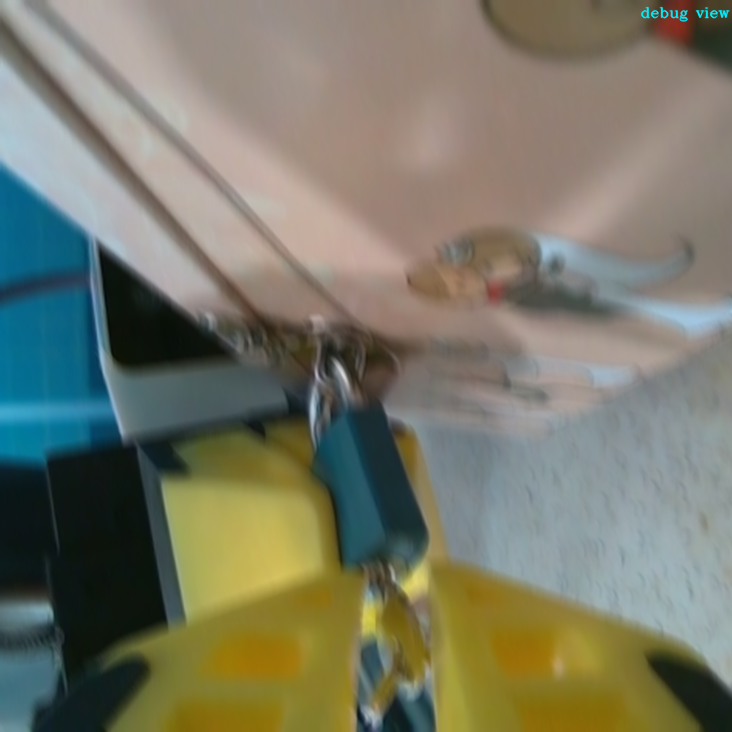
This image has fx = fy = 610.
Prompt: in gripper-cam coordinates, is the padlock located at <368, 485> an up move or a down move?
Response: Up

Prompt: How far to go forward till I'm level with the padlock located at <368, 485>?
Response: 0.6 centimetres

